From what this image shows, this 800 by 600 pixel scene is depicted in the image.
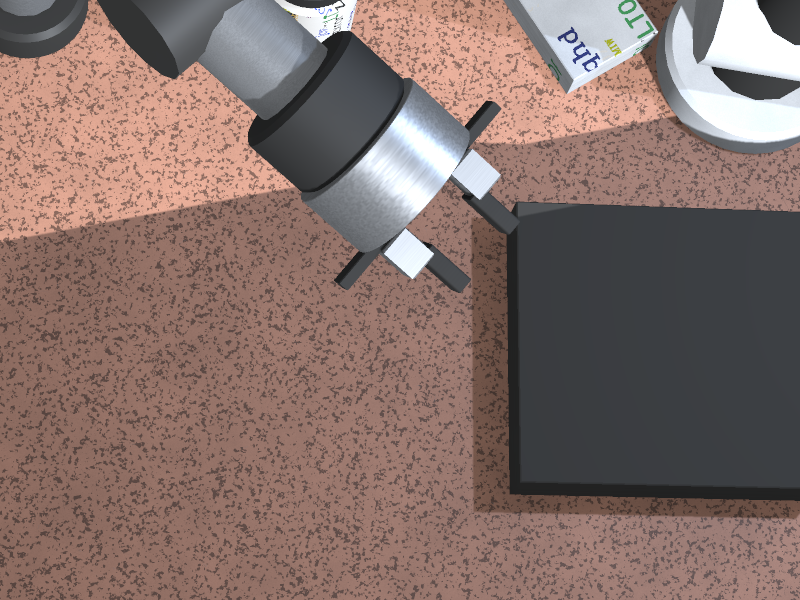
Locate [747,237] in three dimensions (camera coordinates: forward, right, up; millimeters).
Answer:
(1403, 223, 40)

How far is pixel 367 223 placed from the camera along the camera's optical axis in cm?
104.2

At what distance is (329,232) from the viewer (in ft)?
4.652

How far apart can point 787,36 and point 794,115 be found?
0.385ft

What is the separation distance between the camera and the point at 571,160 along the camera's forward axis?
145.0 centimetres

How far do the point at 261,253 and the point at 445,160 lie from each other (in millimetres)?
389

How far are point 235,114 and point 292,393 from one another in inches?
7.52

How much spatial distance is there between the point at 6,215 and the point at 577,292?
368mm

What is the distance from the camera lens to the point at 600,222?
1.394 meters

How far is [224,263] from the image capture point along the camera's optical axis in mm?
1405

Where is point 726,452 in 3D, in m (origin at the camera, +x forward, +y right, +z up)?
(1.363, 0.204, -0.095)

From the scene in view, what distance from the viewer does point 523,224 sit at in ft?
4.555

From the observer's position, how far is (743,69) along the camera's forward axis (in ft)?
4.502

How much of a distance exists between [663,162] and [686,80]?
2.28 inches

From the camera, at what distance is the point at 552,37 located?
1443 millimetres

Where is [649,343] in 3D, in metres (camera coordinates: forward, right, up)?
(1.376, 0.157, -0.027)

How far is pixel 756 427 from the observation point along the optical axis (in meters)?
1.369

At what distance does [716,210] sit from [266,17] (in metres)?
0.470
